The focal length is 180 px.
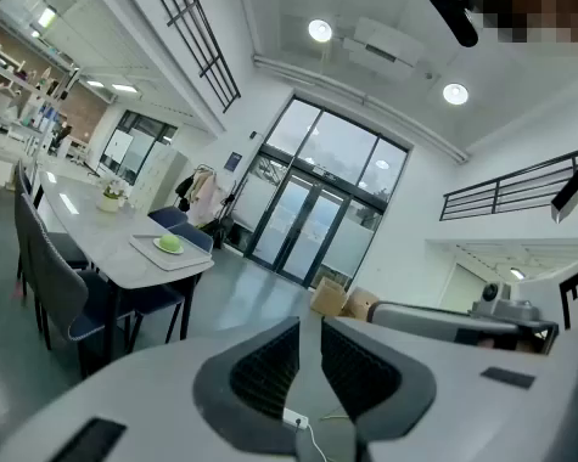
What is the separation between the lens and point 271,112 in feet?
14.24

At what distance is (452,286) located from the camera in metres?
3.72

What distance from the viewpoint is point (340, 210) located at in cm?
437.0

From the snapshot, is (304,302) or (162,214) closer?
(162,214)

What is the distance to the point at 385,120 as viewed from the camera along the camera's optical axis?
12.904 ft

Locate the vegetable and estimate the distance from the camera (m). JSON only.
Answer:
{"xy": [169, 242], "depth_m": 0.812}

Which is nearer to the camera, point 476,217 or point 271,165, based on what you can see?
point 476,217

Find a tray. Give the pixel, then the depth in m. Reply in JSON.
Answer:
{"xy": [190, 253], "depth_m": 0.953}

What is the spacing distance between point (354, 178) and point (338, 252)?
1.91 m

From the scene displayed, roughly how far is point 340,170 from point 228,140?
296.3cm

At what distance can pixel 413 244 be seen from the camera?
390.7 centimetres

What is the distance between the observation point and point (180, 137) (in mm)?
4540

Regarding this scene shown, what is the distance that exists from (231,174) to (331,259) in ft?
10.49

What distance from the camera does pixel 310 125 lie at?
4503 millimetres

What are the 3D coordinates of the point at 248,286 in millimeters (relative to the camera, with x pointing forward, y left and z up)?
(3163, 715, -972)

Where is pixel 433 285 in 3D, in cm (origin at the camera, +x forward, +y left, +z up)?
(379.5, -368.5, -141.3)

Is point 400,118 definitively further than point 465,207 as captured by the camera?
Yes

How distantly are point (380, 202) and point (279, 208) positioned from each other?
2.53m

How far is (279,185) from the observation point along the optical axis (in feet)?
14.76

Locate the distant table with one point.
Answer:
[87,221]
